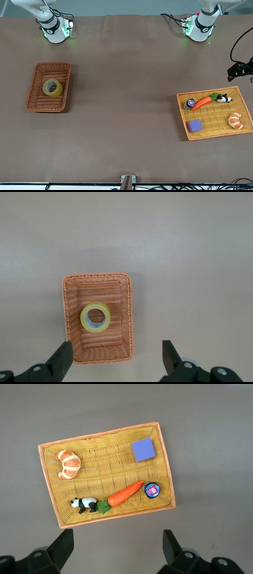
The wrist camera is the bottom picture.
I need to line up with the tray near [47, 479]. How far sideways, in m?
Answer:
Roughly 0.251 m to the left.
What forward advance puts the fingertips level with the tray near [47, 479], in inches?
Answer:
13.2 in.
